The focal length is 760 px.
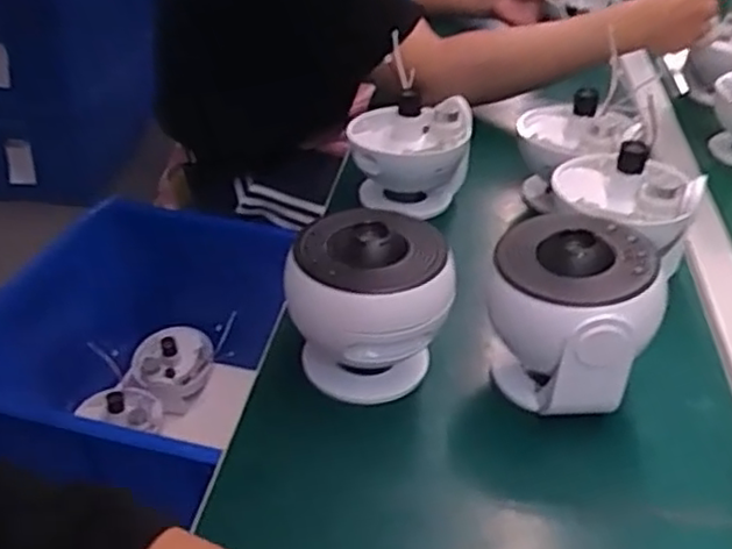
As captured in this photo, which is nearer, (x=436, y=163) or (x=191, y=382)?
(x=436, y=163)

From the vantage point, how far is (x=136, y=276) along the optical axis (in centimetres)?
109.2

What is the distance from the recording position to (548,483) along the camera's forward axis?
49.7 centimetres

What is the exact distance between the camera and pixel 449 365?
1.865ft

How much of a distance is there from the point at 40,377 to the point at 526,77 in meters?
0.77

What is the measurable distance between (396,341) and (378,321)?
0.066 ft

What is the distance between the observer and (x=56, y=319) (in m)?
1.06

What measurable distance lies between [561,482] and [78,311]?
2.608 ft

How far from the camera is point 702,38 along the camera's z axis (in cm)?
98.1

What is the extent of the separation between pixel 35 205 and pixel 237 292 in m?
1.36

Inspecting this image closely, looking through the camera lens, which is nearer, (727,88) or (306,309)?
(306,309)

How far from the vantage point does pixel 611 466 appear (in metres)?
0.50

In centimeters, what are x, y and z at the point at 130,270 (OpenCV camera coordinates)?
(-33.9, -0.6, 108.4)

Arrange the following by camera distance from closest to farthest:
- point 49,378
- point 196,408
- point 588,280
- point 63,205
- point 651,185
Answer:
1. point 588,280
2. point 651,185
3. point 49,378
4. point 196,408
5. point 63,205

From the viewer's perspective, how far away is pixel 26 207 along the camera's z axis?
7.115 ft

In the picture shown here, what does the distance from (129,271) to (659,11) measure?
0.77m

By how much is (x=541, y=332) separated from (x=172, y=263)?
708 mm

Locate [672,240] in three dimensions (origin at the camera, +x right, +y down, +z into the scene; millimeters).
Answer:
(255, -29, 642)

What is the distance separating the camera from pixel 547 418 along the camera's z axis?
1.741 ft

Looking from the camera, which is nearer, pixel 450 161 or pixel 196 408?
pixel 450 161

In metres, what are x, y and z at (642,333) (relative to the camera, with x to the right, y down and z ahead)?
(0.176, 0.037, 0.490)

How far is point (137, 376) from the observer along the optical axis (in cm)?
109.6

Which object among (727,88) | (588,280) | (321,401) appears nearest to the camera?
(588,280)
